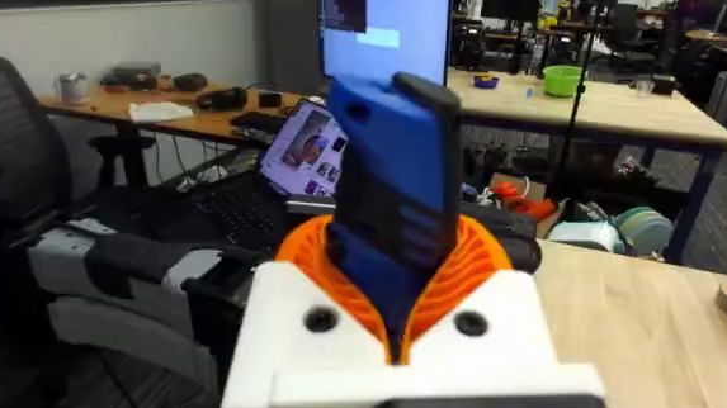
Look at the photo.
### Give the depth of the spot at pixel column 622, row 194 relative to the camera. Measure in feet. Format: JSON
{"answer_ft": 8.8}

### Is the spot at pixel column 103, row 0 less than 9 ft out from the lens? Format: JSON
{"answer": true}

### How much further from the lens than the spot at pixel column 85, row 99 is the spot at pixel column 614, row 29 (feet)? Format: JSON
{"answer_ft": 12.8}

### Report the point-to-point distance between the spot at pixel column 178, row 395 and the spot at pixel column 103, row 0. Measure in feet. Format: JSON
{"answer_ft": 5.8}

